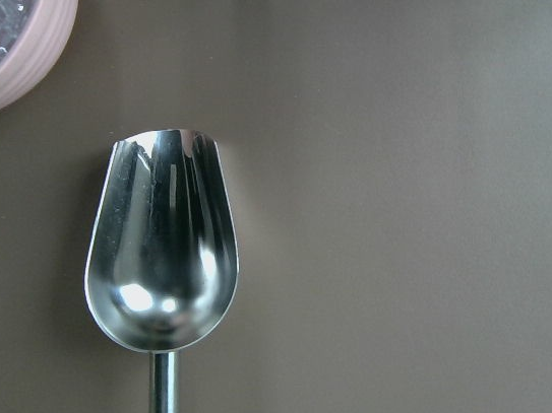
Operator: How much extra distance from the camera does the scoop at pixel (161, 256) have compared with the point at (27, 37)?
Robot: approx. 0.071 m
Operator: Could you work out the distance between the point at (382, 237) and the scoop at pixel (161, 256)?
Robot: approx. 0.154 m
Operator: Depth estimate for the point at (316, 202), please.
Robot: approx. 0.336 m
Operator: Judging from the image, how far is the point at (316, 202) from the point at (512, 404)?
Robot: approx. 0.199 m
Operator: What's the spatial distance between the point at (482, 295) and the point at (367, 175)?
Robot: approx. 0.118 m
Operator: Could you estimate how far the point at (59, 270) is from the camera?
Robot: approx. 0.349 m
